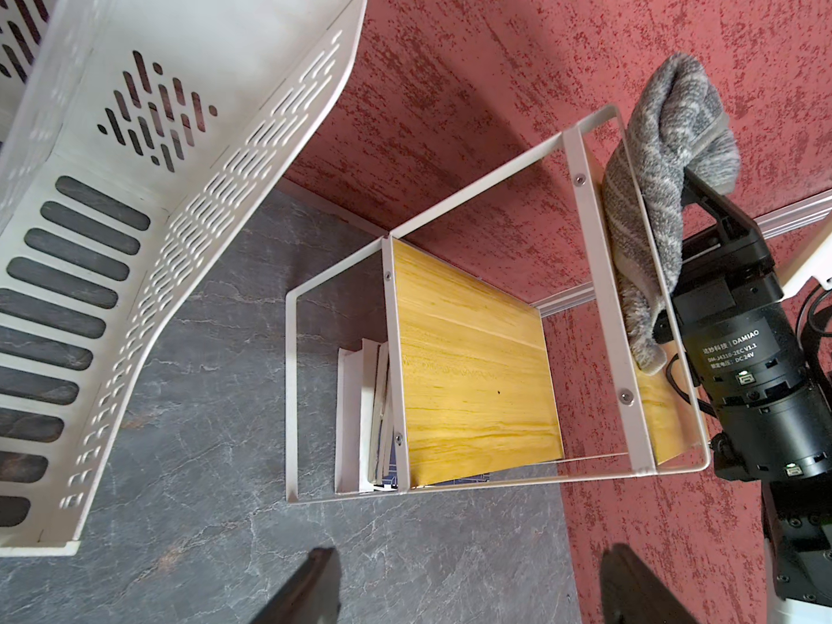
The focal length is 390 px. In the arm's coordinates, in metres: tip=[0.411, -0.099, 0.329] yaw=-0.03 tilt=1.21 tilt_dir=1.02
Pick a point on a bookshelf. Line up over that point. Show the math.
Bookshelf: pixel (478, 359)
Where the gripper would land: (99, 562)
Offset right in the image ~ 0.213 m
Offset up in the image ~ 0.175 m
Image right, in the arm's axes = (cos(yaw), sin(yaw)) = (cos(-0.03), sin(-0.03)) = (1.000, -0.030)
Image up, in the arm's axes = (-sin(yaw), cos(yaw)) = (0.030, 1.000)
Move = offset right * image right + offset up * image up = 0.213 * (1.000, -0.030) + 0.175 * (0.030, 1.000) = (0.218, 0.169) m
Target = tip + move = (0.411, -0.099) + (0.218, 0.169) = (0.629, 0.070) m
Length of the move = sqrt(0.218**2 + 0.169**2) = 0.276 m
Lined up before moving (within 0.02 m)? 0.276 >= 0.02, so no
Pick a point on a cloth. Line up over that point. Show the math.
Cloth: pixel (651, 181)
Where the gripper would land: (99, 562)
Offset right in the image ~ 0.099 m
Offset up in the image ~ 0.177 m
Image right, in the arm's axes = (cos(yaw), sin(yaw)) = (cos(-0.03), sin(-0.03)) = (1.000, -0.030)
Image up, in the arm's axes = (-sin(yaw), cos(yaw)) = (0.030, 1.000)
Move = offset right * image right + offset up * image up = 0.099 * (1.000, -0.030) + 0.177 * (0.030, 1.000) = (0.104, 0.174) m
Target = tip + move = (0.411, -0.099) + (0.104, 0.174) = (0.515, 0.075) m
Length of the move = sqrt(0.104**2 + 0.174**2) = 0.203 m
Lined up before moving (within 0.02 m)? 0.203 >= 0.02, so no
